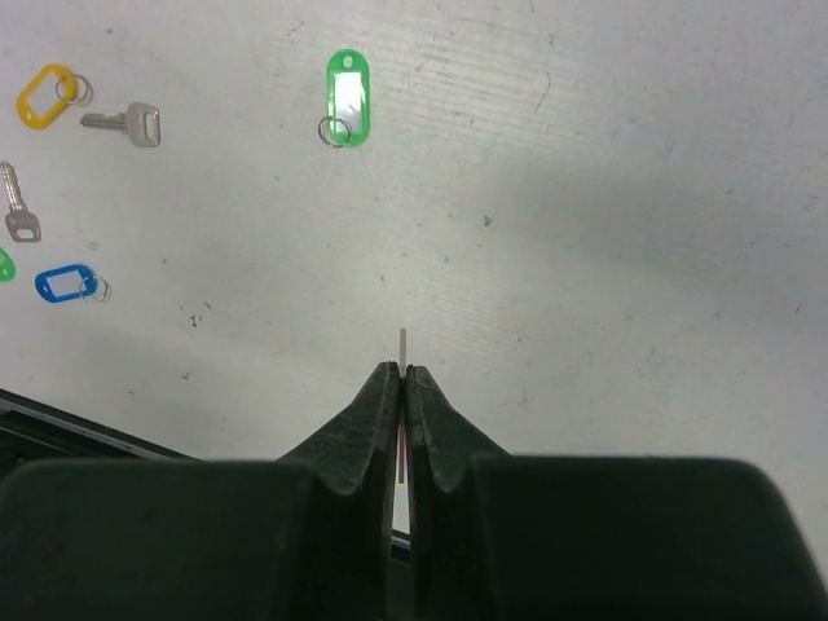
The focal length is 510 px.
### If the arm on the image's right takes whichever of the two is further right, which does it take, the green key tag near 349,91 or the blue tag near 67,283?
The green key tag

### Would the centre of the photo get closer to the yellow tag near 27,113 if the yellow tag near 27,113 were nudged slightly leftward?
No

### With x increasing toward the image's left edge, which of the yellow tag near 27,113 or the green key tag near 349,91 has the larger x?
The yellow tag

